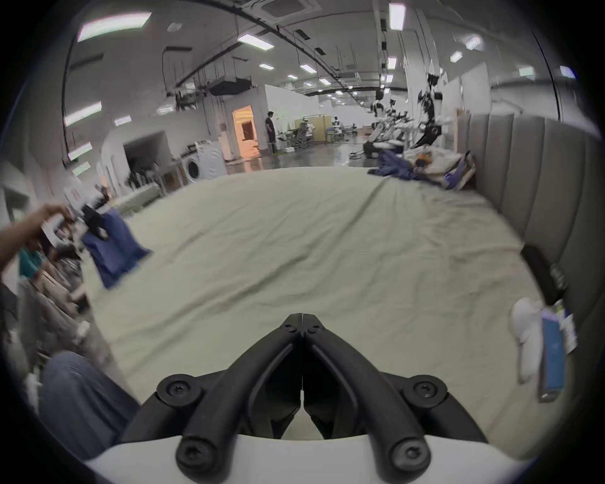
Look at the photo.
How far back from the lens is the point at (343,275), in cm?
Its depth is about 26 cm.
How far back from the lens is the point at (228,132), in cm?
Its depth is about 640 cm.
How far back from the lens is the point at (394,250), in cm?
Its depth is about 28 cm.
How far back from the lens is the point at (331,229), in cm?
Its depth is about 36 cm.
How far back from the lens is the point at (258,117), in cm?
Its depth is about 574 cm.
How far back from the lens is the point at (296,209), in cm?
Its depth is about 47 cm.
